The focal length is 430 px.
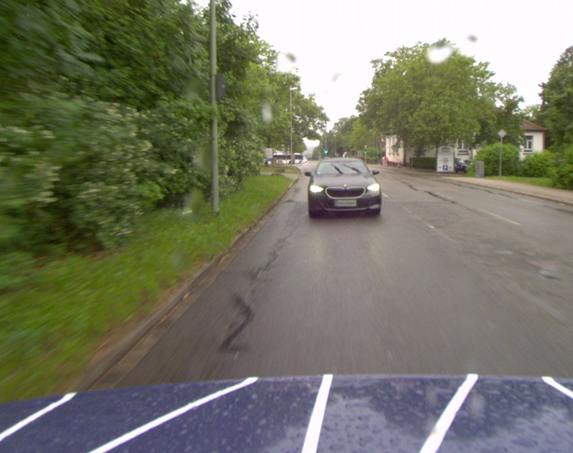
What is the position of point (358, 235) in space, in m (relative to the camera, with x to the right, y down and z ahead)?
(1.56, 0.16, 8.98)

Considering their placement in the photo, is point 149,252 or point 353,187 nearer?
point 149,252

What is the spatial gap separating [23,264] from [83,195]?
1189mm

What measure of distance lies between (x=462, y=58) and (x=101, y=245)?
123 ft

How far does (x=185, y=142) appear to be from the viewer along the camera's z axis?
8.82 metres

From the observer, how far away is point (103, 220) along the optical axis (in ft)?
20.2

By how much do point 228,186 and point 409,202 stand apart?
20.3ft

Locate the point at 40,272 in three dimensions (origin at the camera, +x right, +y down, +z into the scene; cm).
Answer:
(-273, 47, 529)

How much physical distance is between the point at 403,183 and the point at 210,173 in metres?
16.4

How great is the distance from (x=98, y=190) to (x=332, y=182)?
644 cm

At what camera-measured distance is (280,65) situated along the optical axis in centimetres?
4696

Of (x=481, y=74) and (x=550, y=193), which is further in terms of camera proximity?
(x=481, y=74)

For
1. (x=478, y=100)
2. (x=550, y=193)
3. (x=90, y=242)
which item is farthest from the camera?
(x=478, y=100)

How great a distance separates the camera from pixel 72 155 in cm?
496

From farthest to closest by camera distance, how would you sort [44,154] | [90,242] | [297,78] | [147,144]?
[297,78] → [147,144] → [90,242] → [44,154]

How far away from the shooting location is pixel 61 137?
16.3ft

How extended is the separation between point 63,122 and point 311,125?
54.2m

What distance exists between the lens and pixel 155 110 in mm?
8613

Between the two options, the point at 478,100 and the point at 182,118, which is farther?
the point at 478,100

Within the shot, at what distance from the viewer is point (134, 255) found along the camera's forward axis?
632 cm

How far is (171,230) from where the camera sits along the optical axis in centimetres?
798

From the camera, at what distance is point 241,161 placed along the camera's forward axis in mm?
13993

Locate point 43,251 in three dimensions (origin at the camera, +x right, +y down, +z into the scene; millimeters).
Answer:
(-2843, 249, 5523)
